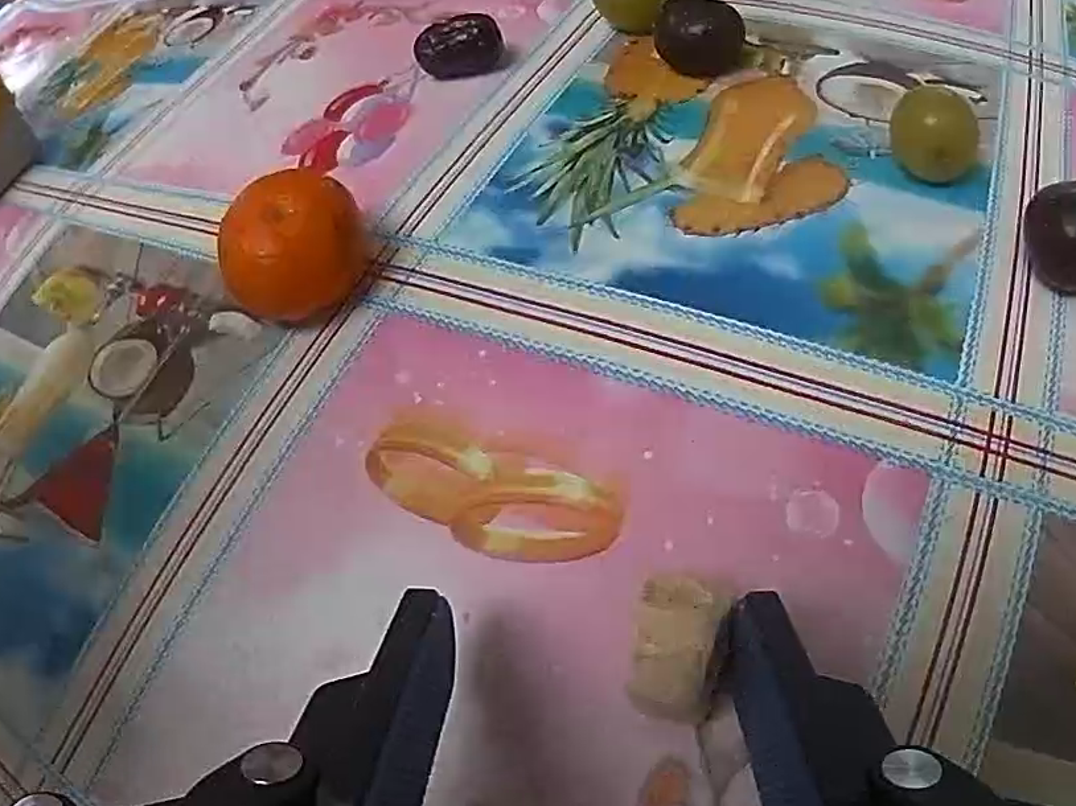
Between the pale beige chunk and the orange seen at x=295, y=243, the tinier object in reality is the pale beige chunk.
In the photo, the orange seen at x=295, y=243 appears, relative to the pale beige chunk, more to the left.
Toward the pale beige chunk, the orange seen at x=295, y=243 must move in the image in this vertical direction: down.
